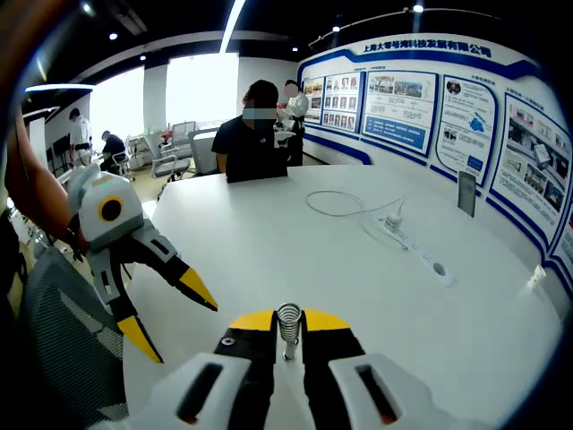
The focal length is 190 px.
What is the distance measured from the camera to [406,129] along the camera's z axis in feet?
5.963

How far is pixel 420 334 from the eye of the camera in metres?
0.195

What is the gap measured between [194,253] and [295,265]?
194 mm

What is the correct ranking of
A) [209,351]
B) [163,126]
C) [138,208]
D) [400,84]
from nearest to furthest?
1. [138,208]
2. [209,351]
3. [400,84]
4. [163,126]

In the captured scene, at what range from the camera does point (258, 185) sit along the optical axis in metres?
0.615

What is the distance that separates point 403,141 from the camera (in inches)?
75.48

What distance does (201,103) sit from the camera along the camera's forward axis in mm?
3264

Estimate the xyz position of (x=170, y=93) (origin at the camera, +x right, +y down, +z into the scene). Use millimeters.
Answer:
(-2620, -2796, 2793)

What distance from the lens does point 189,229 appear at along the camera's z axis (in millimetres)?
385

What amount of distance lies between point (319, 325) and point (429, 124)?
239.2cm

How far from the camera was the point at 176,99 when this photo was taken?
116.24 inches

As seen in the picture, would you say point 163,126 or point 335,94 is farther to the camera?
point 163,126

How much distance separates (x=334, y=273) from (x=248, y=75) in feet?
15.475

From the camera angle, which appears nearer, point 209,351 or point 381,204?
point 209,351

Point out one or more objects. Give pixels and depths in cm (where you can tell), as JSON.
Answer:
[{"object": "spring", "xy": [289, 322]}, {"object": "wall board", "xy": [403, 107], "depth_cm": 173.5}]

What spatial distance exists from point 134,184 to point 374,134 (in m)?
4.141

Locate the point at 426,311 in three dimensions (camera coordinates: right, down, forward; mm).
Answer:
(231, 153, 230)

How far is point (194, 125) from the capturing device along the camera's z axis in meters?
2.720
